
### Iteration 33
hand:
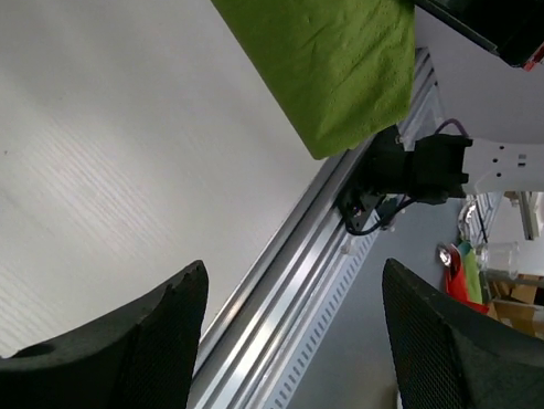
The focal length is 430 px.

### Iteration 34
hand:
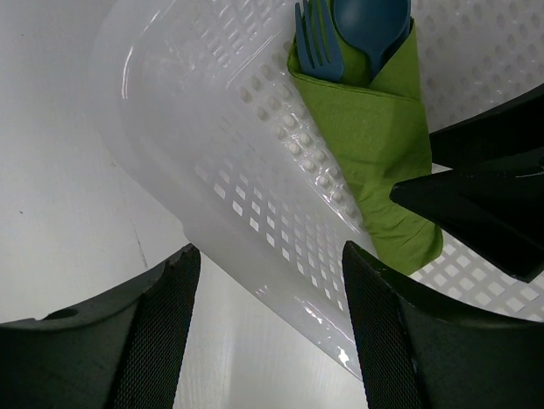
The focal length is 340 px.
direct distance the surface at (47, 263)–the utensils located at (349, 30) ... 24.3cm.
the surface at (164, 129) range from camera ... 12.5cm.
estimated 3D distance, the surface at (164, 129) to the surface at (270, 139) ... 10.1cm.
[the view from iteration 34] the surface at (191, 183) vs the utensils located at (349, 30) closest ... The surface at (191, 183).
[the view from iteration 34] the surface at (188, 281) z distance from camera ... 13.0cm.
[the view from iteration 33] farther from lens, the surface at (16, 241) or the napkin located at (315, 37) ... The surface at (16, 241).
